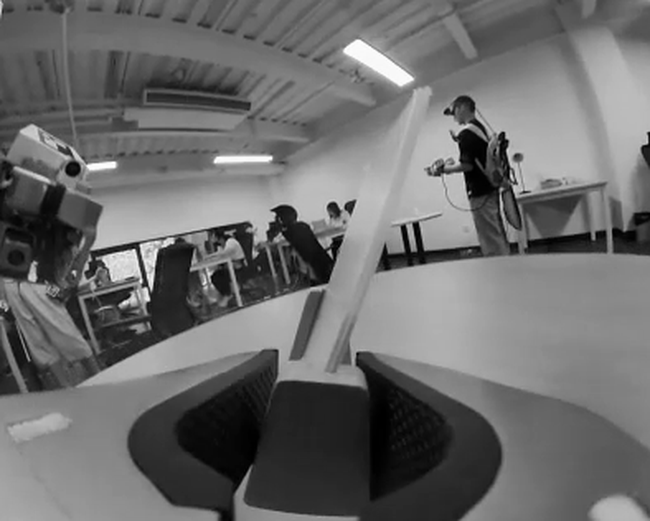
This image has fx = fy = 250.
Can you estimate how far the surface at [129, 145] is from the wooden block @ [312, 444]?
530 centimetres
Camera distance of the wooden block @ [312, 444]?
8 centimetres
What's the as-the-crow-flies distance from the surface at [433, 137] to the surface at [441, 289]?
373 centimetres
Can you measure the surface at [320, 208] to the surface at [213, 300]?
287 centimetres
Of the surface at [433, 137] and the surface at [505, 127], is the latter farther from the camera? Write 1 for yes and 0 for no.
0
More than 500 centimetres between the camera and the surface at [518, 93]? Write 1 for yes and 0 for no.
0
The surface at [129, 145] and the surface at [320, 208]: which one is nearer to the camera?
the surface at [129, 145]
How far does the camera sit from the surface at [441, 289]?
47 centimetres
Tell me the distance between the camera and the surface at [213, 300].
412 centimetres
